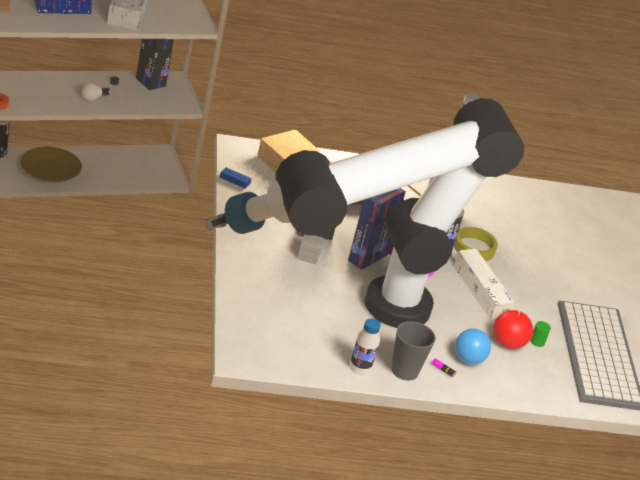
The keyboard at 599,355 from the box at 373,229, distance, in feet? 1.7
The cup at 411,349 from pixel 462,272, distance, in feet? 1.3
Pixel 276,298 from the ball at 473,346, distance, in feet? 1.3
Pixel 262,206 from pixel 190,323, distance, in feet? 5.6
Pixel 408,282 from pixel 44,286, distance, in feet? 5.6
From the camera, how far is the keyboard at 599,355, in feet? 10.0
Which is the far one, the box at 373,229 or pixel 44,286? pixel 44,286
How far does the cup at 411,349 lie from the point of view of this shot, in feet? 9.3
